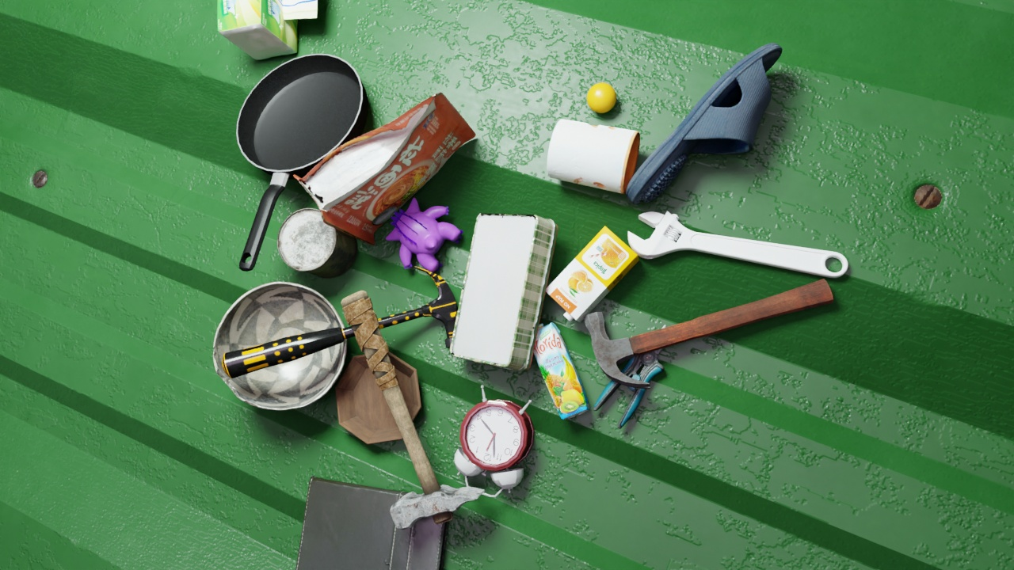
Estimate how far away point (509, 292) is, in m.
0.944
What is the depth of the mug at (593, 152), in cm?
96.3
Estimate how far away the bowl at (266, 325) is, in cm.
103.0
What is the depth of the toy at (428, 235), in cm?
102.1
